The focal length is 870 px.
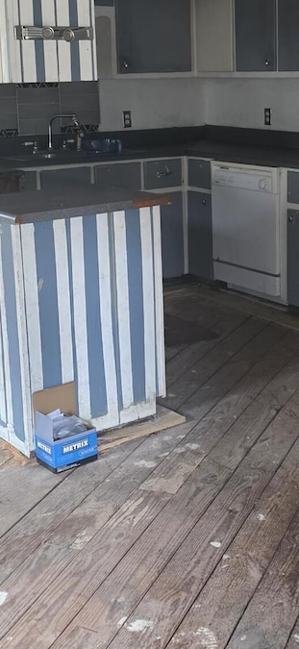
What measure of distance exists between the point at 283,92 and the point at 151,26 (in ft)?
3.41

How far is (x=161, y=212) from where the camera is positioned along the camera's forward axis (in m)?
5.93

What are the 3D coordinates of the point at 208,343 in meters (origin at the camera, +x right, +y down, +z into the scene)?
(0.32, 0.10, 4.76)

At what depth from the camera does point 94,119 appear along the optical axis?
606cm

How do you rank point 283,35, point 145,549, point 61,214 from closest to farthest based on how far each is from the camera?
point 145,549
point 61,214
point 283,35

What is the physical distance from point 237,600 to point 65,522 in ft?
2.33

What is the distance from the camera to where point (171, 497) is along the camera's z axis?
313cm

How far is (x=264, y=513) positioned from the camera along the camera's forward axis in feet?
9.78

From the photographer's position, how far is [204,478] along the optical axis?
3.25m

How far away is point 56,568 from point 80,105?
3.93m

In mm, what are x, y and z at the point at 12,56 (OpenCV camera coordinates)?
(-541, -1052, 3369)

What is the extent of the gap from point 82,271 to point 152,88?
3.31 meters

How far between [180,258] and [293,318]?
114 centimetres

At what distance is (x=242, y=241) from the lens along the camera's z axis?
5463mm

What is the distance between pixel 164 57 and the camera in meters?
6.08

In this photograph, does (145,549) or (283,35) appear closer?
(145,549)

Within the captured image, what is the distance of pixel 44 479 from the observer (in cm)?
332

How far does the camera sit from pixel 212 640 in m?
2.38

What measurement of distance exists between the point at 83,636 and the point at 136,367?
1436 millimetres

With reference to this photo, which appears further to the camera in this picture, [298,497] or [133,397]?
[133,397]

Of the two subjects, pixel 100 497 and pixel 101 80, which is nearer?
pixel 100 497

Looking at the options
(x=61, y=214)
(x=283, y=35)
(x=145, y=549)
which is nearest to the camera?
(x=145, y=549)

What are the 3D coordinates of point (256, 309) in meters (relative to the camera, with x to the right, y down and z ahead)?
(0.66, -0.10, 5.39)
